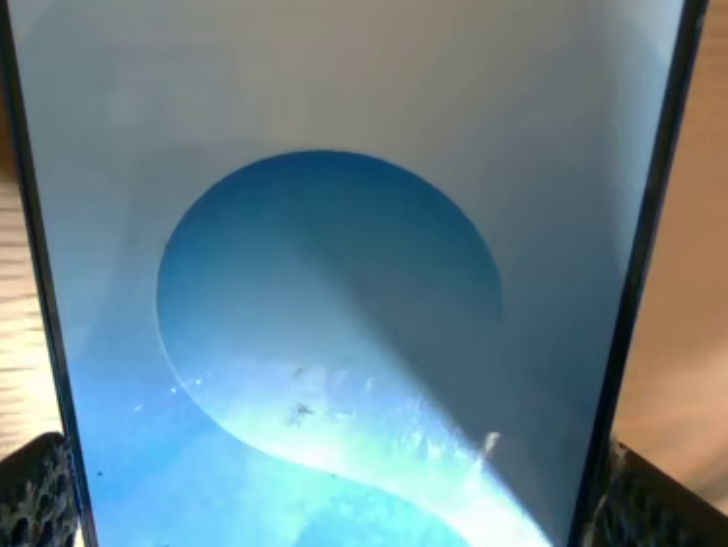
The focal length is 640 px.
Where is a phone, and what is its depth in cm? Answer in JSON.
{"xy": [345, 96], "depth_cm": 7.2}
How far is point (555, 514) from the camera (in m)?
0.09
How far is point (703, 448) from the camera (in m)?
0.27
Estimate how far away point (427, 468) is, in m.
0.09
